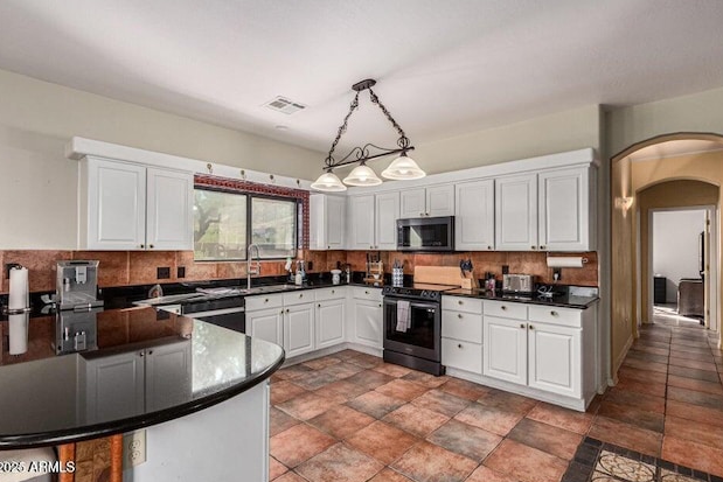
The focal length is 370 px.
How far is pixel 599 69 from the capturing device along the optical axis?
8.98 ft

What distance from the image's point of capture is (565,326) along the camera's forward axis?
310cm

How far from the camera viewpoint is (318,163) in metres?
5.25

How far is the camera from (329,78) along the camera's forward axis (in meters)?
2.89

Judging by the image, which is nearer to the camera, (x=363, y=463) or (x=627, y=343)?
(x=363, y=463)

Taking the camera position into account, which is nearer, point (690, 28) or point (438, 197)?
point (690, 28)

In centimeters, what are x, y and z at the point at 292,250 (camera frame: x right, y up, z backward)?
(-92, -12, -502)

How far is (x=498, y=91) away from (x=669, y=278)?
883 centimetres

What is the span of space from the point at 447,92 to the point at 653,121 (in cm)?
192

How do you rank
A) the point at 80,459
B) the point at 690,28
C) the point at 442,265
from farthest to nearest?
the point at 442,265 > the point at 690,28 > the point at 80,459

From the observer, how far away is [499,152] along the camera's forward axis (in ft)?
13.4

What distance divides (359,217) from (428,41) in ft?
9.42

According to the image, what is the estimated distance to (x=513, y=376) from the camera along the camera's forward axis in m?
3.40

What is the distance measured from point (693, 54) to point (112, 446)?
3788mm

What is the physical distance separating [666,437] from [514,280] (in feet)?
5.35

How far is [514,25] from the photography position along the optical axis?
86.5 inches

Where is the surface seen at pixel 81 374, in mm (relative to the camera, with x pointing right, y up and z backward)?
(-989, -470, -1330)

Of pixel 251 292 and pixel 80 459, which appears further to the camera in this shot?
pixel 251 292

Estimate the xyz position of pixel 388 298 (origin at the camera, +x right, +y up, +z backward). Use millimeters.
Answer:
(312, -659, -4296)

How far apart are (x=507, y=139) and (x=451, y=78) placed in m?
1.42

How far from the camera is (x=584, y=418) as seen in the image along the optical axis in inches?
116

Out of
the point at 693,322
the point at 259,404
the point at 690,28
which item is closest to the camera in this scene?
the point at 259,404

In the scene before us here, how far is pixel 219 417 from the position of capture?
50.8 inches
